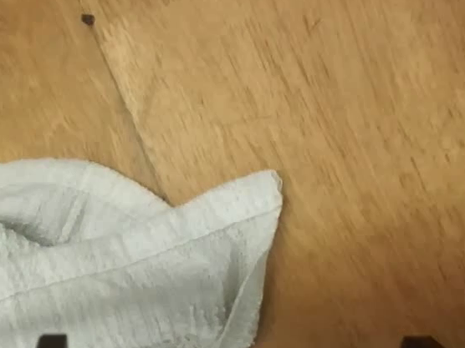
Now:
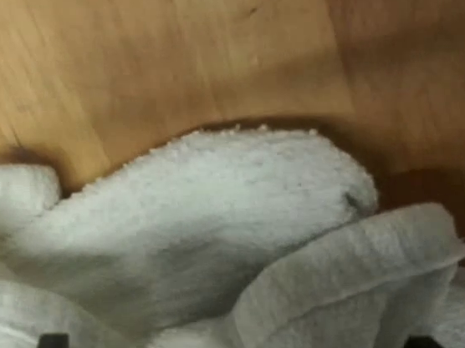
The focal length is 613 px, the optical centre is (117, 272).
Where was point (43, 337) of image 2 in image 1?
on the gripper
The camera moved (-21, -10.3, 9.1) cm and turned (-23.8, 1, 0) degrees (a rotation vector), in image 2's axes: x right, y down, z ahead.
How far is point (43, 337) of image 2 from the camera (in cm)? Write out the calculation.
Match in image 1: it moves with the camera, so can't triangulate
Depth by eye ≈ 15.2 cm
